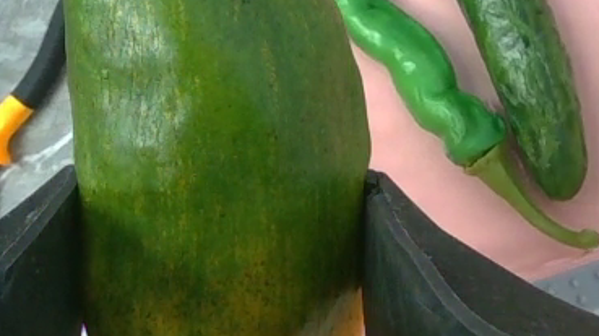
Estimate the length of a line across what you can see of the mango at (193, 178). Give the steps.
Real size ≈ 5.2 cm
Edge pixels: (78, 186), (368, 166)
Size in pixels = √((368 - 78)² + (186 - 166)²) = 291 px
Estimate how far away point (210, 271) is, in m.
0.116
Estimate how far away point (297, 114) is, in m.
0.117
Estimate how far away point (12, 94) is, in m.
0.337
